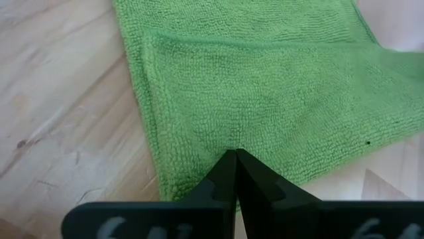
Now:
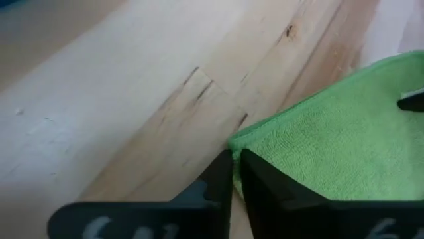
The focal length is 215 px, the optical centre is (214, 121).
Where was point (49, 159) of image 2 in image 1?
out of view
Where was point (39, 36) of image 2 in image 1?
out of view
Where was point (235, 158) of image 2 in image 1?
on the gripper
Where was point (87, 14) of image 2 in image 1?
out of view
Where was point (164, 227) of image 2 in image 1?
on the gripper
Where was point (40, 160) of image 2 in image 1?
out of view
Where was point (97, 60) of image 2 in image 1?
out of view
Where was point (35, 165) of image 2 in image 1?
out of view
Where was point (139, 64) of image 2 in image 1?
out of view
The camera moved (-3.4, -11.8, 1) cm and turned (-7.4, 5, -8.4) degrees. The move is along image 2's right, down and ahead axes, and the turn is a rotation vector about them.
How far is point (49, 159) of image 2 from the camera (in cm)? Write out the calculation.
In image 1: out of view, so can't triangulate
Estimated depth ~ 7.6 cm
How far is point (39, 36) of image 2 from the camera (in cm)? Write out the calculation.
In image 1: out of view, so can't triangulate
Estimated depth ~ 8.0 cm
